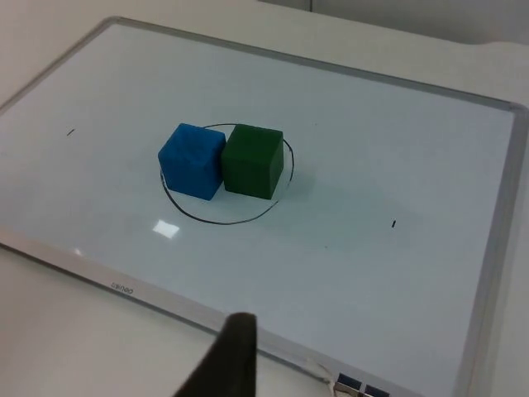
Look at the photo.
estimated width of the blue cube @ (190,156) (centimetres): 5.9
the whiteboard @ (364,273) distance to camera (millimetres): 441
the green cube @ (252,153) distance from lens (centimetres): 46.9
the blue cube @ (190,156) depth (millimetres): 471
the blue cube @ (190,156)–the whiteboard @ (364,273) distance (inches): 7.5
